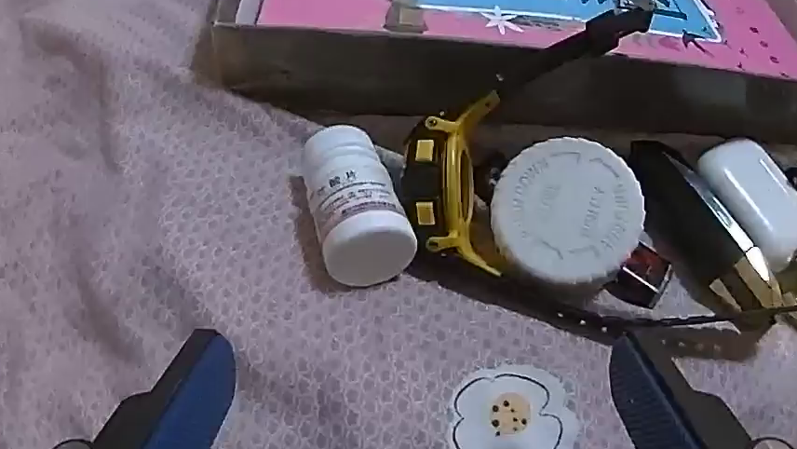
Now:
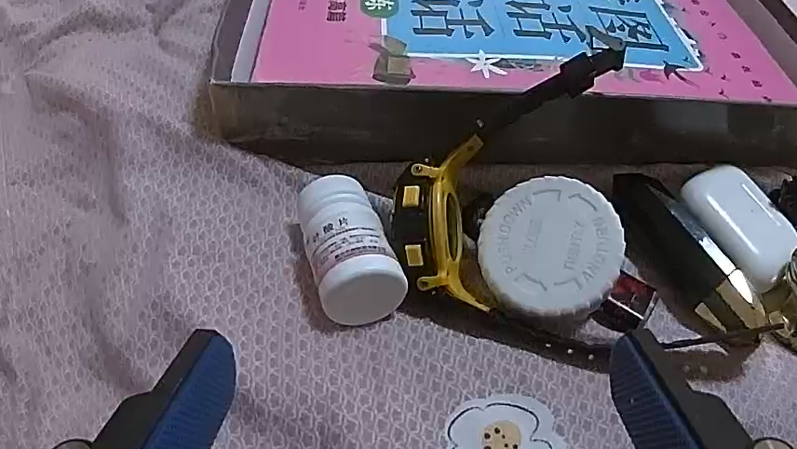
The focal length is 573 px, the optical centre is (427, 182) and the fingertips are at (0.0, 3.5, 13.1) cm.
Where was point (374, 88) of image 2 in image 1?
[386, 37]
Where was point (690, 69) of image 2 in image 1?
[708, 40]
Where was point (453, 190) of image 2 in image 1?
[467, 147]
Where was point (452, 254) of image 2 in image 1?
[463, 215]
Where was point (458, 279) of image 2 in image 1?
[469, 242]
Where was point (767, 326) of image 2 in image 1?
[782, 307]
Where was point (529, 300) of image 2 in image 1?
[543, 267]
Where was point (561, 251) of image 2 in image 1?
[579, 217]
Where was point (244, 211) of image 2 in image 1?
[244, 162]
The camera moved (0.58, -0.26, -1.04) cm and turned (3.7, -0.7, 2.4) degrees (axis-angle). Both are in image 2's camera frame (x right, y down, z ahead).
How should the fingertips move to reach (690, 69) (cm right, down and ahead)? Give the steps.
Match in image 1: (708, 40)
Lens distortion: too large to triangulate
Estimated depth ≈ 27.7 cm
Right of the camera ≈ 13.9 cm
Down from the camera ≈ -6.0 cm
From the fingertips = (right, down, depth) - fingertips = (13.9, -6.0, 27.7) - (0.0, 3.5, 13.1) = (13.9, -9.5, 14.6) cm
Would the fingertips close on that exact spot? no
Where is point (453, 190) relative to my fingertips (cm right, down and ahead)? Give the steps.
Match in image 1: (467, 147)
Lens distortion: small
With the camera's turn undone = (467, 147) rotated by (-3.7, 0.7, -2.4) degrees = (473, 182)
Disparity in x = 473 - 453 = 20 px
Pixels from centre = 473 - 427 = 46 px
Depth = (focal length × move right - pixels from centre × move ahead) / disparity = (573 × 0.58 - 46 × (-1.04)) / 20 = (332.34 - (-47.84)) / 20 = 380.18 / 20 = 19.0 cm
Right of the camera = (x - centre x) × depth / focal length = (453 - 427) × 19.0 / 573 = 0.9 cm
Down from the camera = (y - centre y) × depth / focal length = (190 - 182) × 19.0 / 573 = 0.3 cm
From the fingertips = (right, down, depth) - fingertips = (0.9, 0.3, 19.0) - (0.0, 3.5, 13.1) = (0.9, -3.2, 5.9) cm
Would the fingertips close on that exact spot? no
